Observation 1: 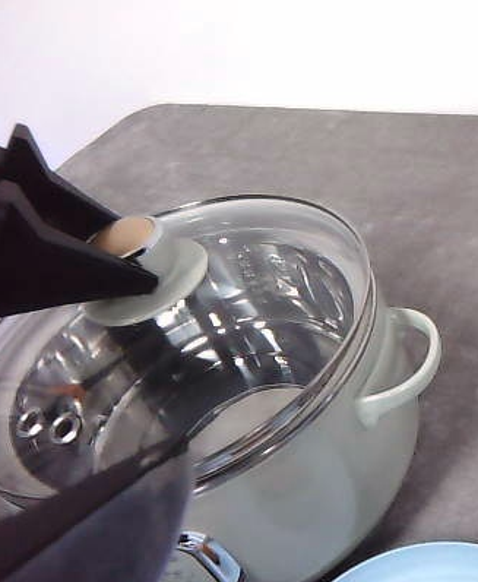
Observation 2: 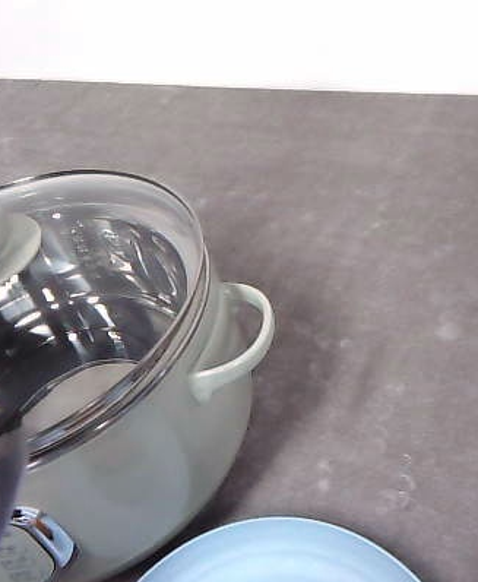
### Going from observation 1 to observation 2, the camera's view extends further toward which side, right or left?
Right.

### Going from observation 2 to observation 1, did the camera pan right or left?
Left.

